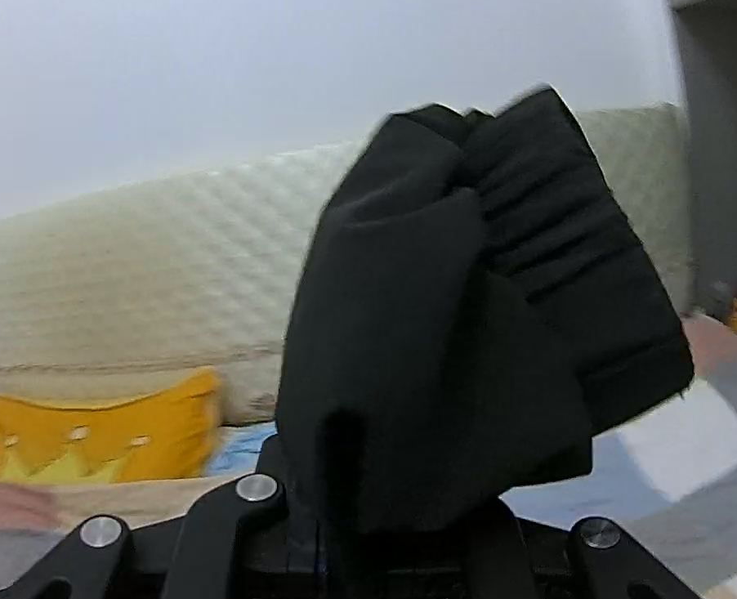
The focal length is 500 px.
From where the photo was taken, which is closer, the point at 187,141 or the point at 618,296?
the point at 618,296

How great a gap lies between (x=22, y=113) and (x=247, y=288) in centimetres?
71.6

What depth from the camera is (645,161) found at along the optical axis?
907 millimetres

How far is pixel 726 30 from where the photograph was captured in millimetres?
831

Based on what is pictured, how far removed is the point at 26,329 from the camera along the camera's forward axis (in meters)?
0.96

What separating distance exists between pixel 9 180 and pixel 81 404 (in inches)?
22.66

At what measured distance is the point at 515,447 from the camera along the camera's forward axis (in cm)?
7.3

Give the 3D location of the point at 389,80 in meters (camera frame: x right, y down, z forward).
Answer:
(0.045, -0.440, 0.946)

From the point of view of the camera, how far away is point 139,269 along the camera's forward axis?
948mm

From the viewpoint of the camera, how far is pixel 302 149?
0.97 m

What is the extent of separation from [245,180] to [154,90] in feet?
0.99

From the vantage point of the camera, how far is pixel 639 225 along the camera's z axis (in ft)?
3.08

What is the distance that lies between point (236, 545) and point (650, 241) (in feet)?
3.58

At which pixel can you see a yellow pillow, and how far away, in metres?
[84, 442], 0.807 metres

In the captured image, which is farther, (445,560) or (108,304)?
(108,304)

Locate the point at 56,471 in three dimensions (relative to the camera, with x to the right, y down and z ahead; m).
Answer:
(-0.543, 0.317, 0.726)

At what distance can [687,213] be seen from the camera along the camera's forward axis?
952 millimetres

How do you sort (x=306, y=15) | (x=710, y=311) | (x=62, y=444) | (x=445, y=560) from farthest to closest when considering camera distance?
(x=710, y=311) → (x=306, y=15) → (x=62, y=444) → (x=445, y=560)
